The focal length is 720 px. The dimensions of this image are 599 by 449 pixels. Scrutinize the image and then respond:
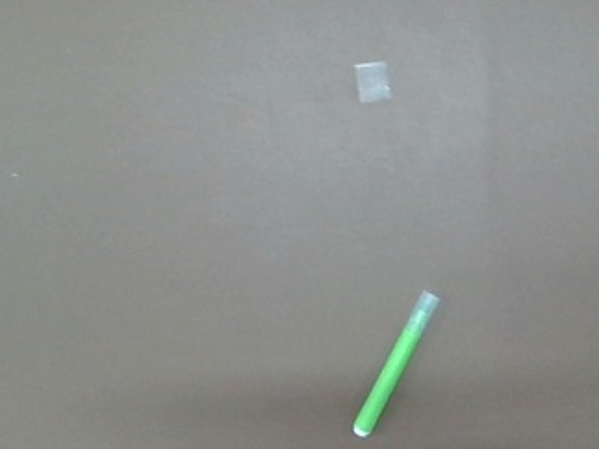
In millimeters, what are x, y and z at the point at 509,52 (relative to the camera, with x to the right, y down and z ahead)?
(167, -136, 572)

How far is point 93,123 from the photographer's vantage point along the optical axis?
2.008ft

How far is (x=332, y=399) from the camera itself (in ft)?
1.944

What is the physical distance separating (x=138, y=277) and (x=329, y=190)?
174 millimetres

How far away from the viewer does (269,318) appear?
598 mm

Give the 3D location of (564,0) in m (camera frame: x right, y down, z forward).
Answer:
(0.210, -0.176, 0.567)

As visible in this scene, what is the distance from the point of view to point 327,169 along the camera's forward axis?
59.1 cm

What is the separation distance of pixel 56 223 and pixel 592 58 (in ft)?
1.493

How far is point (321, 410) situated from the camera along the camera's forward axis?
0.594 m

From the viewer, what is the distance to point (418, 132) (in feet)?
1.908

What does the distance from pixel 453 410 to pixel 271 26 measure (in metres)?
0.346

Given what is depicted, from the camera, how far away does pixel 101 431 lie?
61.6 centimetres

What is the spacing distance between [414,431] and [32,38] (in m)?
0.447

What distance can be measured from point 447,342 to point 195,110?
0.279 meters

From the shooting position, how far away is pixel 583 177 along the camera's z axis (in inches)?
22.30

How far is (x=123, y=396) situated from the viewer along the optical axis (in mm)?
613

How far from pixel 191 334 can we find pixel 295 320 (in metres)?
0.088

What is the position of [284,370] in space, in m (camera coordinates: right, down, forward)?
(-0.012, 0.122, 0.597)
